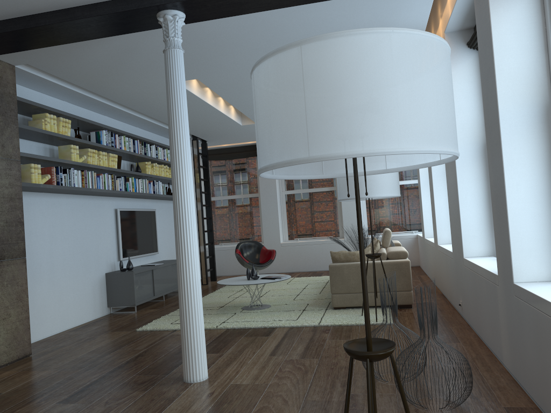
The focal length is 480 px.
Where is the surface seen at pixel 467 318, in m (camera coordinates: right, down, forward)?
(1.96, 1.14, 4.86)

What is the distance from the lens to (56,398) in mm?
3534

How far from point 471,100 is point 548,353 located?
9.91ft

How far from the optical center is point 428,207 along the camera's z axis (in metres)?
8.64

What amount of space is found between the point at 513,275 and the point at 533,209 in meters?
0.44

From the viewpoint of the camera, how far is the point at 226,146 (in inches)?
435

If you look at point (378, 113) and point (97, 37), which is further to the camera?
point (97, 37)

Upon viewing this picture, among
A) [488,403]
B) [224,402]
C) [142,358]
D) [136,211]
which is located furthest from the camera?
[136,211]

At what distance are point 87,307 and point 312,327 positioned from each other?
3252 mm

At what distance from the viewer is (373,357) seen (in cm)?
160

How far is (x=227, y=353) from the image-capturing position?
4.41m

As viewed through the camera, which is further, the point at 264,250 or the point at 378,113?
the point at 264,250

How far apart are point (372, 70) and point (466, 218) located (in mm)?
3892

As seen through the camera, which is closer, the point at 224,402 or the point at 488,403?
the point at 488,403

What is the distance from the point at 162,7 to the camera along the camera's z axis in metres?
3.67

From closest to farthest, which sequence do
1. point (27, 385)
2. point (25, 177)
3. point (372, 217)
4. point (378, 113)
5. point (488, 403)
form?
point (378, 113) → point (488, 403) → point (27, 385) → point (25, 177) → point (372, 217)

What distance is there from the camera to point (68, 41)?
4.19m

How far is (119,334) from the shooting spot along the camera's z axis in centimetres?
559

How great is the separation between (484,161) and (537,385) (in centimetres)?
262

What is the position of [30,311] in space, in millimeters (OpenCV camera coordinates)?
(-2806, 1207, 5475)

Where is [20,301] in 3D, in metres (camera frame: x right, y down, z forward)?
(-2.56, 0.95, 4.78)

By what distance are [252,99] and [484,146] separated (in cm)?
343

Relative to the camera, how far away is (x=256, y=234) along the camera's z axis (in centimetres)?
1121
